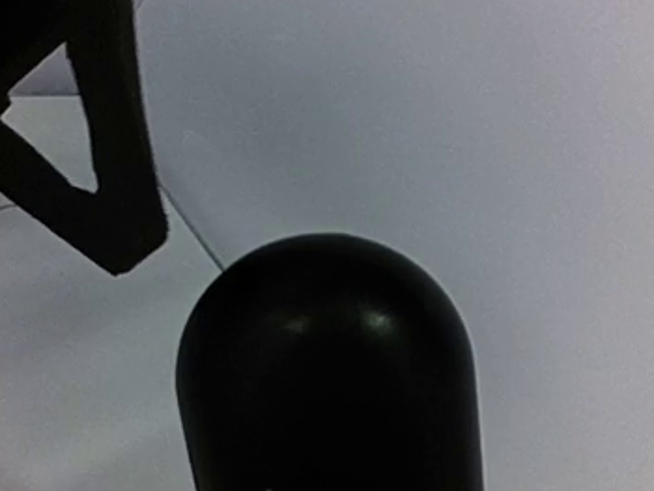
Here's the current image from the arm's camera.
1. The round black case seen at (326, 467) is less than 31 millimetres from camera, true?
no
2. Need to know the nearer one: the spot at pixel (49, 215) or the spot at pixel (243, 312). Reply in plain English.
Looking at the spot at pixel (49, 215) and the spot at pixel (243, 312), the camera sits closer to the spot at pixel (243, 312).
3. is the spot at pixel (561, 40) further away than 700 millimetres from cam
no
